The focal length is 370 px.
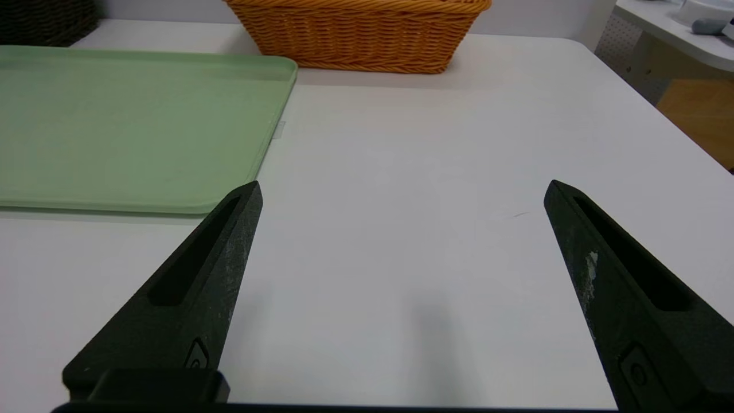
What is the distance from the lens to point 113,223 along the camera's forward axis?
25.3 centimetres

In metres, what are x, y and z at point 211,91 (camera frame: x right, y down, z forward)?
(-0.168, -0.125, 0.395)

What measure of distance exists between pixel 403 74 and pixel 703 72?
0.700 metres

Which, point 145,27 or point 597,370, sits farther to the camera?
point 145,27

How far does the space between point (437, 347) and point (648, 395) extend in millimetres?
133

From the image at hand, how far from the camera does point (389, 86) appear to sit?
42.4 cm

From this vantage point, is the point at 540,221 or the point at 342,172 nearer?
the point at 540,221

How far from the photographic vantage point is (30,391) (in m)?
0.173

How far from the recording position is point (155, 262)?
0.230m

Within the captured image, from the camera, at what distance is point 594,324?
89 mm

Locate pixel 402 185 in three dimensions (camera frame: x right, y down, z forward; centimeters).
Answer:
(2.6, -1.8, 29.4)

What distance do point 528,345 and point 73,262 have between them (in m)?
0.273

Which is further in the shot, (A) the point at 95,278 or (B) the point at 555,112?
(B) the point at 555,112

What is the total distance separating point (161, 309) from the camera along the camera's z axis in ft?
0.231

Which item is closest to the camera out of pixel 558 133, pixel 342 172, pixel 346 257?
pixel 346 257

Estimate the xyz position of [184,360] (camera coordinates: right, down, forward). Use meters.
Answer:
(-0.034, 0.028, 0.068)

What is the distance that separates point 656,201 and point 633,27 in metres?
0.705

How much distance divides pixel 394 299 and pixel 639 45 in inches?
35.27

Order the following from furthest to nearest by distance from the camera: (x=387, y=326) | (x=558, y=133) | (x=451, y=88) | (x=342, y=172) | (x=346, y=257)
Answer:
(x=451, y=88), (x=558, y=133), (x=342, y=172), (x=346, y=257), (x=387, y=326)

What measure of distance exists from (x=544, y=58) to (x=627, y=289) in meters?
0.524

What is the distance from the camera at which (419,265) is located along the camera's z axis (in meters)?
0.236

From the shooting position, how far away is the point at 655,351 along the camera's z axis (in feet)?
0.223

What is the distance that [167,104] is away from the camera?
14.66 inches
